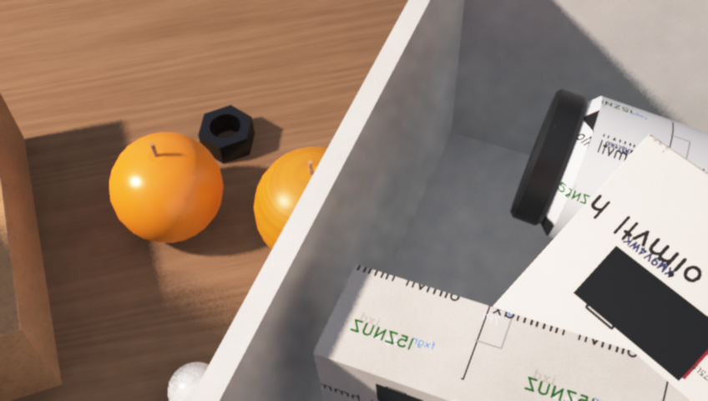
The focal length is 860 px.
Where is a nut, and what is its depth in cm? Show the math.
Location: (224, 124)
Endpoints: (218, 108), (235, 159)
Size in the image = sqrt((235 - 218)**2 + (159 - 108)**2) = 54 px
Physical size ~ 3.6 cm
Distance = focal length * physical size / size in the image = 860 * 3.6 / 54 = 57.3 cm
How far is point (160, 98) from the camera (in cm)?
60.2
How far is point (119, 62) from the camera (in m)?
0.62
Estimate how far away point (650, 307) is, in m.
0.32
